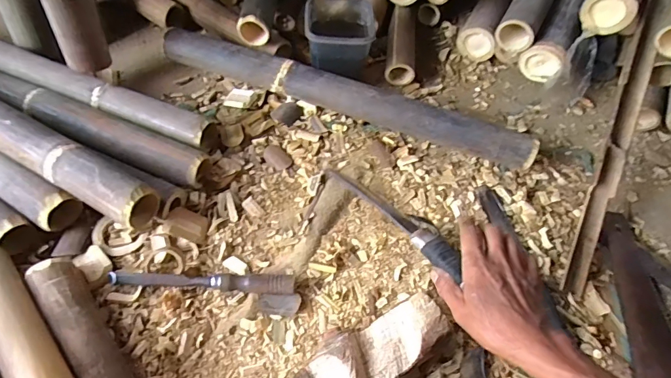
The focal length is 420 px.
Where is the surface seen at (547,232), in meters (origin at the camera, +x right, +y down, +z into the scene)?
(0.317, 0.065, 0.623)

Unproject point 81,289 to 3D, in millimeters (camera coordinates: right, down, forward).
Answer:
(-313, 123, 514)

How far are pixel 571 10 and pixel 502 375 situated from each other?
594 mm

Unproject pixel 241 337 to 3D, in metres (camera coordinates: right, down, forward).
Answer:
(-0.119, 0.188, 0.528)

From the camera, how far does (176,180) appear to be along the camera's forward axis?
60.8cm

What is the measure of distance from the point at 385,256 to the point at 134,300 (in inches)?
13.40

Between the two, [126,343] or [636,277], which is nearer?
[126,343]

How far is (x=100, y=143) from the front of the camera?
624 mm

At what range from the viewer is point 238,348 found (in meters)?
0.523

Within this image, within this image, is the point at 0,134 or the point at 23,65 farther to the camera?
the point at 23,65

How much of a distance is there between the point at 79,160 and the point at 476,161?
22.85 inches

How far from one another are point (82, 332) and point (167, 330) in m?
0.091

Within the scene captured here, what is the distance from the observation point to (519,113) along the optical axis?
75.4cm

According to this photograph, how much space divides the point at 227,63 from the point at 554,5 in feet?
1.875

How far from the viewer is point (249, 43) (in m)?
0.735

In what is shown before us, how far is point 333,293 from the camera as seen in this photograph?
56.4 cm

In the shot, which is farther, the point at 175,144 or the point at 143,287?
the point at 175,144

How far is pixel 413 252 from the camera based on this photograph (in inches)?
23.77

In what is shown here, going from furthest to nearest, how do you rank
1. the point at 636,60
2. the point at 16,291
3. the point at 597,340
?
the point at 636,60
the point at 597,340
the point at 16,291

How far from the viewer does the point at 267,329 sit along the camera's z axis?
0.535 meters

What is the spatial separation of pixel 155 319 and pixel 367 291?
0.275 metres

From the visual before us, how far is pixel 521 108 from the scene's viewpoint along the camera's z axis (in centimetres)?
75.9

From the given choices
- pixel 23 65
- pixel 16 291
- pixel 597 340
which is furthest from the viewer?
pixel 23 65
